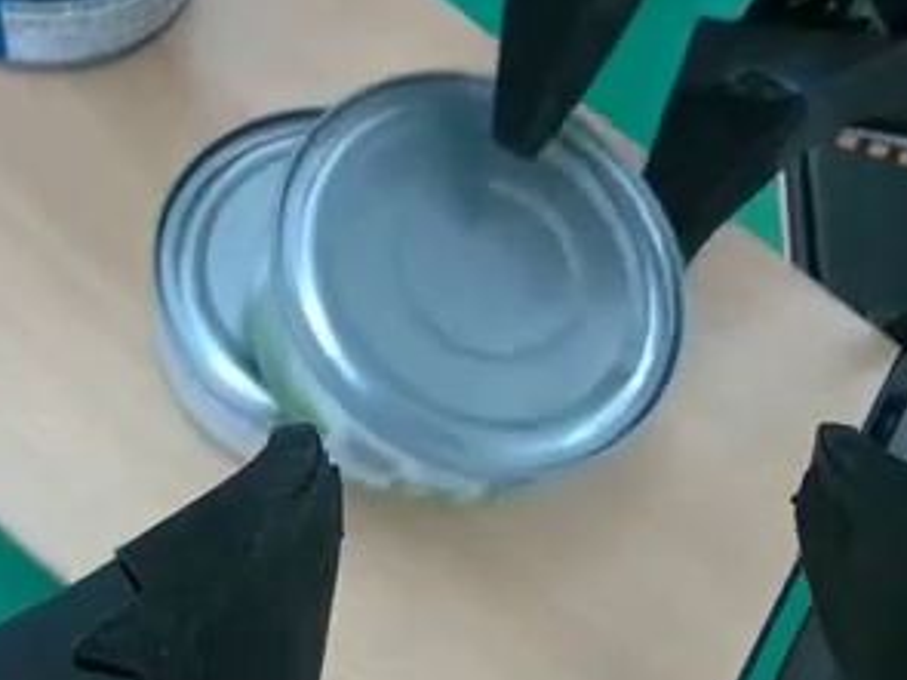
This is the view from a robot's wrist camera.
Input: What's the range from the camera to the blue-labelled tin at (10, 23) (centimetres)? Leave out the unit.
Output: 24.3
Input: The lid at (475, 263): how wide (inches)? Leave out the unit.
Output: 3.4
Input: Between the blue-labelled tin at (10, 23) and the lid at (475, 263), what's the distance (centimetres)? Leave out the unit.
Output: 13.7
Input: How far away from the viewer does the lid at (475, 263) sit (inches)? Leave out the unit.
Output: 7.8
